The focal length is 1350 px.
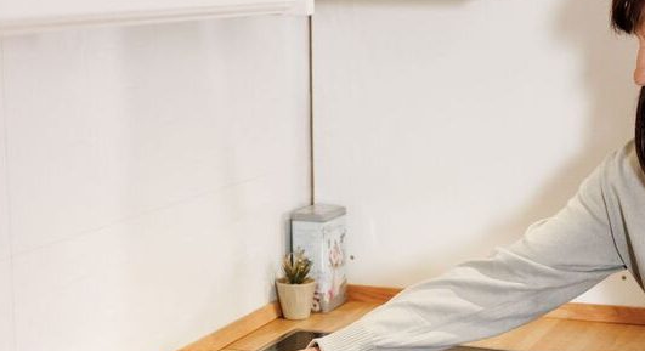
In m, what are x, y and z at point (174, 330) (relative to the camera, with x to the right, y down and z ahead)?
(-0.23, 0.24, 2.08)

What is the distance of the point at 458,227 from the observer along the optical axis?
8.10 ft

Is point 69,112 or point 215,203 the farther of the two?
point 215,203

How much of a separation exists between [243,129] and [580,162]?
60 cm

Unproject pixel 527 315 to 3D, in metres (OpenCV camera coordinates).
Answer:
(0.31, 0.21, 2.00)

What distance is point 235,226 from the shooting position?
2263 mm

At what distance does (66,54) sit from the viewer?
1774 mm

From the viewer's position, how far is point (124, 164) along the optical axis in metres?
1.92

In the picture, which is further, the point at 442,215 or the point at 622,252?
the point at 442,215

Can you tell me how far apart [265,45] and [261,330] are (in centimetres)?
49

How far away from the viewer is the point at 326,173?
100.0 inches

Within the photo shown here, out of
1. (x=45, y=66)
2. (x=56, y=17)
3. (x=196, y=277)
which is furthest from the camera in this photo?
(x=196, y=277)

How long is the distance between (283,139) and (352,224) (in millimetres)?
229

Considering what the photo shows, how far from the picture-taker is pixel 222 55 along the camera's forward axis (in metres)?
2.19

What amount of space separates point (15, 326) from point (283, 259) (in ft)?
2.64

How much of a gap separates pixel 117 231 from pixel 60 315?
169mm

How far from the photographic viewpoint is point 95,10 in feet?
3.81

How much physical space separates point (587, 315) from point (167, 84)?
0.90 meters

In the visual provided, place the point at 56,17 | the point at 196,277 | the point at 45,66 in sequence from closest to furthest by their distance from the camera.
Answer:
1. the point at 56,17
2. the point at 45,66
3. the point at 196,277

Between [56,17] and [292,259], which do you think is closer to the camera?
[56,17]

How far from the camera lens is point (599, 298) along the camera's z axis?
2414 mm

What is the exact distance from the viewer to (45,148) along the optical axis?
5.72ft

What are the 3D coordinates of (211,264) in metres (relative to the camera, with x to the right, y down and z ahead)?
(-0.18, 0.14, 2.19)
